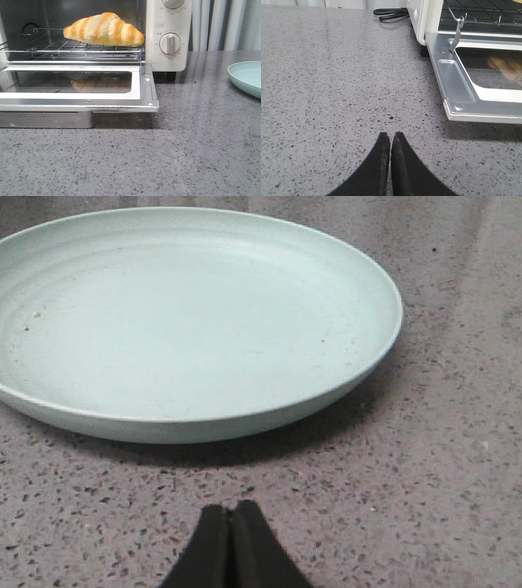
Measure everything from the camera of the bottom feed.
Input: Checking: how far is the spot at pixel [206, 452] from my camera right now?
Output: 196 mm.
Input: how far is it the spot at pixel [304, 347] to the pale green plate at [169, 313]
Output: 73 mm.
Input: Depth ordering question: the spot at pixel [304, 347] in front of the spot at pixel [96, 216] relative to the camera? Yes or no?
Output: Yes.
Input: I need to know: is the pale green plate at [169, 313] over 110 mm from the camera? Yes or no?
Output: Yes.
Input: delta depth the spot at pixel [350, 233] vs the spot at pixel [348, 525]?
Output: 213 mm.
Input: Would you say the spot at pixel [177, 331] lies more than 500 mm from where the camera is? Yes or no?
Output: No.
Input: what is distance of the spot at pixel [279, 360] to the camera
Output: 242 mm.
